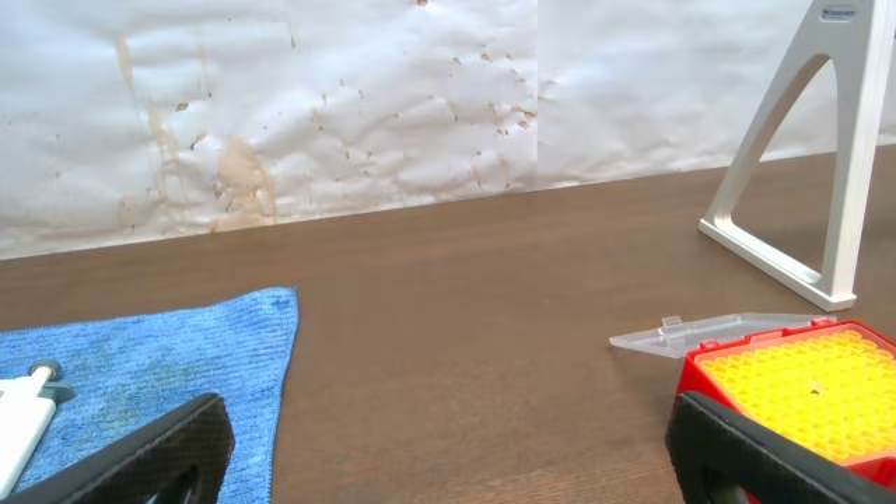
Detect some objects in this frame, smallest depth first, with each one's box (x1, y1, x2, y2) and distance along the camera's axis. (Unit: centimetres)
1. white plastic stand: [699, 0, 896, 311], 32.9 cm
2. blue cloth: [0, 288, 298, 504], 36.0 cm

